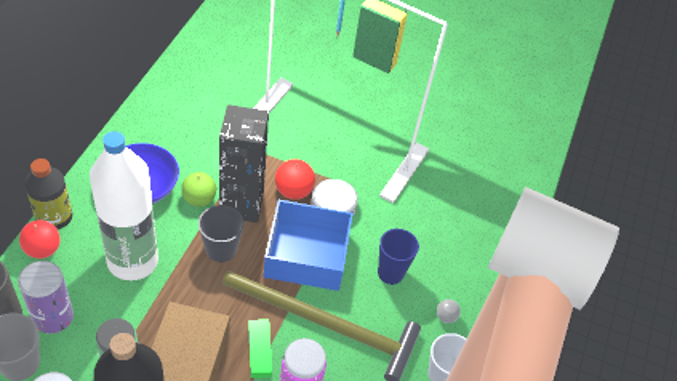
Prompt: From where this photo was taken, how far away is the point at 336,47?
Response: ~1.85 m.

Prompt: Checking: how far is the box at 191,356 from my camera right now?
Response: ~1.28 m.

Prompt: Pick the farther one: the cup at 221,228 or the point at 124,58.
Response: The point at 124,58.

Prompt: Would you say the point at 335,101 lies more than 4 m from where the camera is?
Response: No.

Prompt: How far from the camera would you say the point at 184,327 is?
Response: ~1.31 m.

